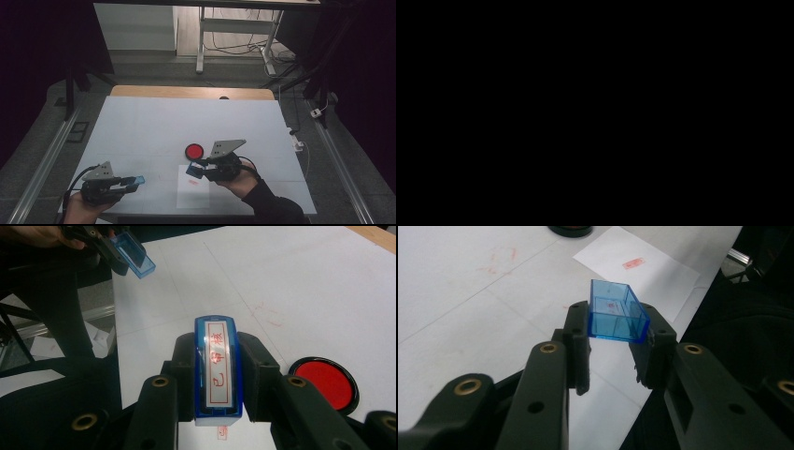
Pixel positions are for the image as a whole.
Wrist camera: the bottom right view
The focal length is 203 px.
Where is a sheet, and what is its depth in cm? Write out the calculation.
Location: (641, 274)
Edge pixels: (596, 240), (687, 299)
Apparent span = √((687 - 596)² + (299 - 240)²) = 108 px
True span ≈ 14.6 cm
Depth = focal length · true span / apparent span = 203 · 14.6 / 108 = 27.4 cm
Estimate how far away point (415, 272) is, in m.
0.206
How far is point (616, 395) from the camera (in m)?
0.182
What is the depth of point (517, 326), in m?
0.198
